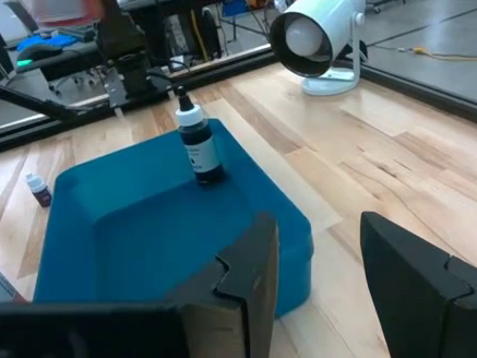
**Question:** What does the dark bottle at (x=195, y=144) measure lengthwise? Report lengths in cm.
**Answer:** 11.5 cm.

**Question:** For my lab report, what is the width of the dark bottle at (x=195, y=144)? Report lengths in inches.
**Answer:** 1.3 in.

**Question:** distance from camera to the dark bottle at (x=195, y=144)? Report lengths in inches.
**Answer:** 15.6 in.

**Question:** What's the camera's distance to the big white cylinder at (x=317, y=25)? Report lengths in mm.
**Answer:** 530 mm.

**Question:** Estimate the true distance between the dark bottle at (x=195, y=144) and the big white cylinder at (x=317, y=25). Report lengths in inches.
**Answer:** 10.7 in.

